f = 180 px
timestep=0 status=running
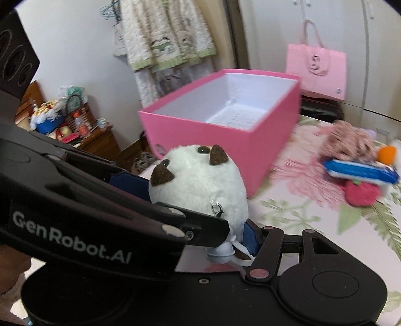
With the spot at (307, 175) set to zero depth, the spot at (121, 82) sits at 105 centimeters.
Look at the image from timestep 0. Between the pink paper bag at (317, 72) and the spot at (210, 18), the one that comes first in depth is the pink paper bag at (317, 72).
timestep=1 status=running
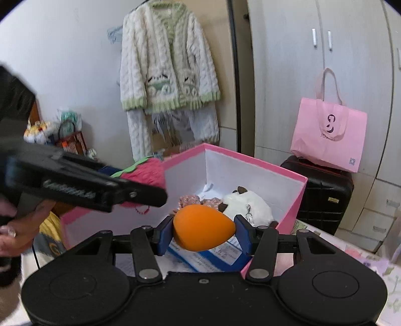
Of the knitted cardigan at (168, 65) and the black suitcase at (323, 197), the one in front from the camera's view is the black suitcase.
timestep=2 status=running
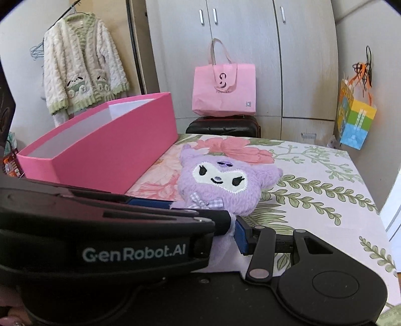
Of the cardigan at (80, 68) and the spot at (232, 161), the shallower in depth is the spot at (232, 161).
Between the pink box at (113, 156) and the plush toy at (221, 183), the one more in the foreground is the plush toy.
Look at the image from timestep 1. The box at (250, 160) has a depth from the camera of 30 centimeters.
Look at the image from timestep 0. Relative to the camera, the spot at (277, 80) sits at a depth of 36 centimeters.
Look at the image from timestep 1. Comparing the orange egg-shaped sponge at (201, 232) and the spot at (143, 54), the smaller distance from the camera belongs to the orange egg-shaped sponge at (201, 232).
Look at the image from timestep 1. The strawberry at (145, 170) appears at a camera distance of 18 centimeters.
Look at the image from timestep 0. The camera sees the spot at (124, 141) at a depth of 155 centimeters.
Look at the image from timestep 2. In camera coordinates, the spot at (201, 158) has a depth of 17 centimeters.
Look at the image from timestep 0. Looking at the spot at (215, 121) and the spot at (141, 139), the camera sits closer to the spot at (215, 121).
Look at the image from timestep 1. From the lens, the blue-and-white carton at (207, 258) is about 25 centimeters away.
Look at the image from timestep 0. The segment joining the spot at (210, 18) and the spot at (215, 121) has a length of 104 centimeters.
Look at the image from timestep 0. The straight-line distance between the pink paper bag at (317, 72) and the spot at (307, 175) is 74 centimeters.
